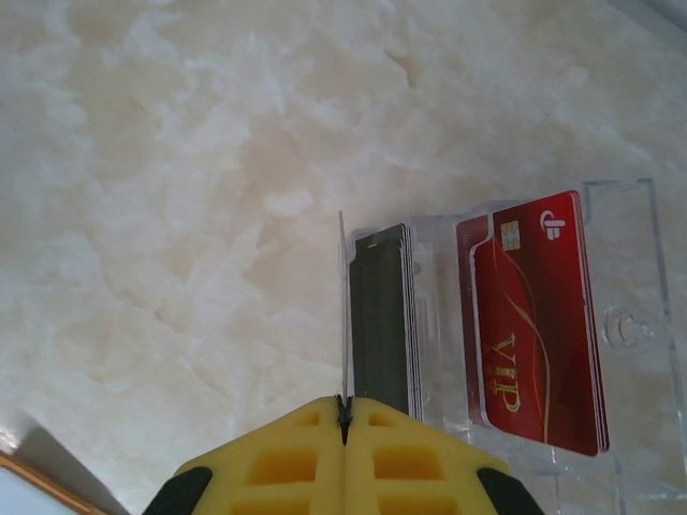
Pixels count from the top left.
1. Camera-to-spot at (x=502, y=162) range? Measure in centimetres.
That's 24.0 centimeters.
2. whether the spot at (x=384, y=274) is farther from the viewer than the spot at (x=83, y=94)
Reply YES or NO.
NO
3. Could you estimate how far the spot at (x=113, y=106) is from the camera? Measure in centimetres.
About 23.5 centimeters from the camera.
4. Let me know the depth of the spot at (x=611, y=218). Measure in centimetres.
Around 24.0 centimeters.
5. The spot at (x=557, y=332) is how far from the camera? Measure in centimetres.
Looks like 14.3 centimeters.
